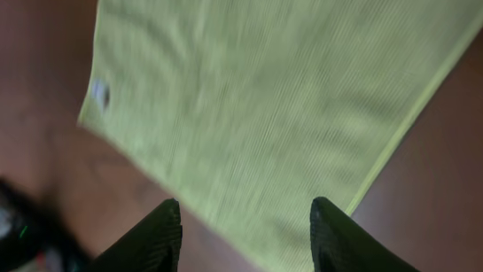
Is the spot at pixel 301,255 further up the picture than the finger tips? no
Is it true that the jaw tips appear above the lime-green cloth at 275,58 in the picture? no
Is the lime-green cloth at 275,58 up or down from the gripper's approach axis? up
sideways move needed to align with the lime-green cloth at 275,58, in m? 0.023 to the right
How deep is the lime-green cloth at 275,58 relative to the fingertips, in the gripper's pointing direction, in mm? 129
